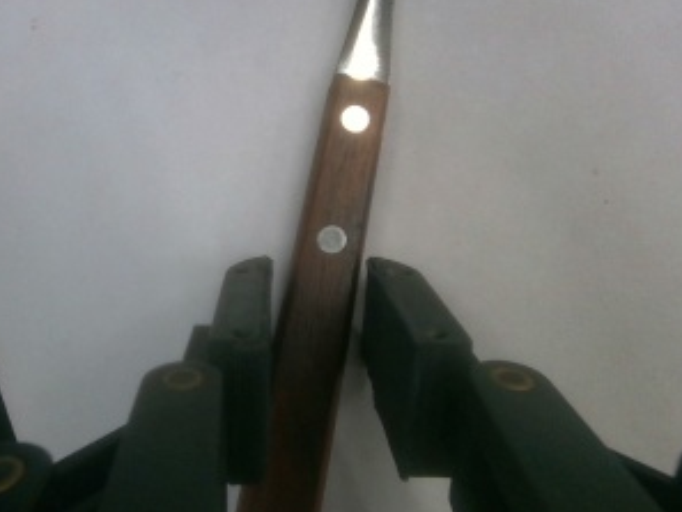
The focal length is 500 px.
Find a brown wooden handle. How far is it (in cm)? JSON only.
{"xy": [281, 501], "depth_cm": 8.0}
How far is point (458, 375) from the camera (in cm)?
6.9
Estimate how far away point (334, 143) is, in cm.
9.2
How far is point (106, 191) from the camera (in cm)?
11.5
